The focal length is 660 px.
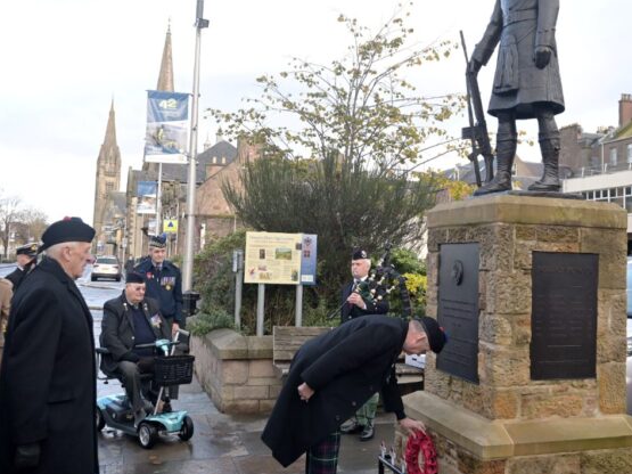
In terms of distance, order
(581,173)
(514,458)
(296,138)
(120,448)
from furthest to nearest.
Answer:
1. (581,173)
2. (296,138)
3. (120,448)
4. (514,458)

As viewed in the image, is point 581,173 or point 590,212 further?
point 581,173

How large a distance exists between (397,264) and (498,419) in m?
5.96

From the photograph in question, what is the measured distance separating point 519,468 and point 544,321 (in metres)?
0.96

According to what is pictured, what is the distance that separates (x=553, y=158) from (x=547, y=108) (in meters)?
0.40

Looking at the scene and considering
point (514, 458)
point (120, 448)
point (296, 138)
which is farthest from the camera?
point (296, 138)

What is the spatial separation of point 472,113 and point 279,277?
4.07m

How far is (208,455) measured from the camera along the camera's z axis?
6221mm

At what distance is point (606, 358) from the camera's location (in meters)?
4.64

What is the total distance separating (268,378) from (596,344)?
4377 mm

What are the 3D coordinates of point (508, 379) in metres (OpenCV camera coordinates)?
(1.26, 0.93, 4.34)

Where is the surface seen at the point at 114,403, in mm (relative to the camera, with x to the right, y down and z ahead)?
(-2053, 1697, 6904)

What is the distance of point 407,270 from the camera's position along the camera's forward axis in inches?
402

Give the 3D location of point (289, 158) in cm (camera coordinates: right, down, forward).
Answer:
(-56, -169, 1432)

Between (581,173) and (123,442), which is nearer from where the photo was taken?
(123,442)

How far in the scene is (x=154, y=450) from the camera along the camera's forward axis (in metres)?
6.36

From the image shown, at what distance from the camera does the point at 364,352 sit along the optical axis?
4.04 metres

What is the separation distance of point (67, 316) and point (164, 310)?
4.96 m

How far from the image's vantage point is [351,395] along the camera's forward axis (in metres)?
4.20

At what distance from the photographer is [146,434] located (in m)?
6.38

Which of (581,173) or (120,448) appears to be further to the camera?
(581,173)

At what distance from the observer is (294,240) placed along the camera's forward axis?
885 cm

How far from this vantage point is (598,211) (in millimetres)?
4640
